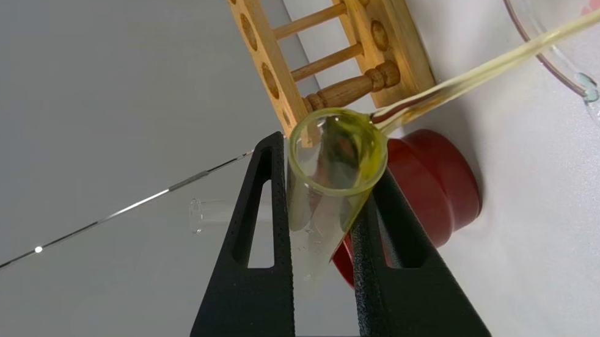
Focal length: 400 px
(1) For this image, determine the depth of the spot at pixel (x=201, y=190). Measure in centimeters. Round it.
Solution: roughly 43 cm
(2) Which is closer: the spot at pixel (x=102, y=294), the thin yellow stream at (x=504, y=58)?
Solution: the thin yellow stream at (x=504, y=58)
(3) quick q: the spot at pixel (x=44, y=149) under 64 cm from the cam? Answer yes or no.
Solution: yes
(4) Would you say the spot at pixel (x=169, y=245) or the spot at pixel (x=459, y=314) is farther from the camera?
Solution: the spot at pixel (x=169, y=245)
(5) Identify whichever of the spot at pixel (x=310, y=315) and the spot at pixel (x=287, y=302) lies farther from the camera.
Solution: the spot at pixel (x=310, y=315)
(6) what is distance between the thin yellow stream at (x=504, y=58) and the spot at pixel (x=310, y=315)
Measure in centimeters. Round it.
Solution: roughly 37 cm
